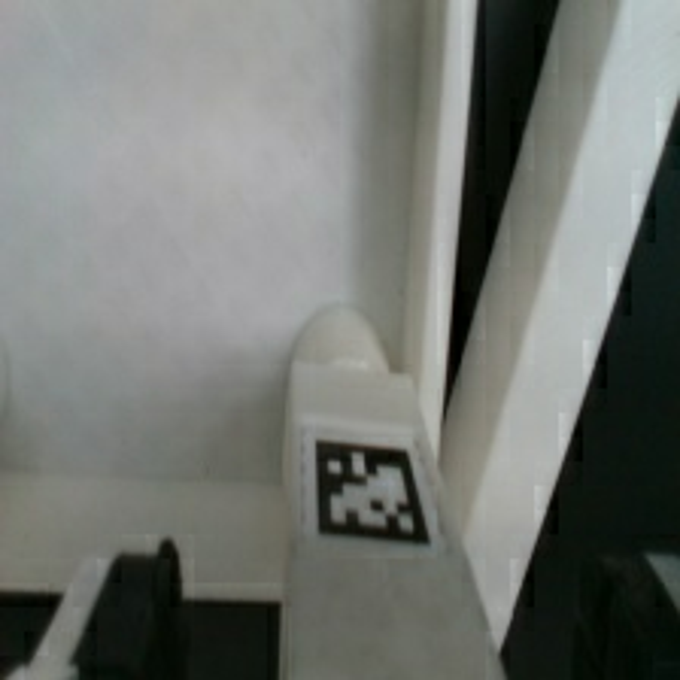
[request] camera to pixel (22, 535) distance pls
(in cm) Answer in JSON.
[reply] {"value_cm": 14.5}
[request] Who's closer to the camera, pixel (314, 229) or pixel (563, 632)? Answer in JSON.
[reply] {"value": "pixel (314, 229)"}
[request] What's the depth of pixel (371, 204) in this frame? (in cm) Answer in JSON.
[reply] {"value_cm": 14.0}
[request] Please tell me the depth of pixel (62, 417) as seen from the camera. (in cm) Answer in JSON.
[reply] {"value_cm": 14.4}
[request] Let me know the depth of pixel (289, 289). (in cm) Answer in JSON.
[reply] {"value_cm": 14.3}
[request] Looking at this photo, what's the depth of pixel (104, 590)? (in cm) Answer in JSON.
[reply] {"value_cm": 7.4}
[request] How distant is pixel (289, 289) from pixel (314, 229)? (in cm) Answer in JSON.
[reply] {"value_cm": 1.3}
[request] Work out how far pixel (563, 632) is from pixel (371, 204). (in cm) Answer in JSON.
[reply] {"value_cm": 11.8}
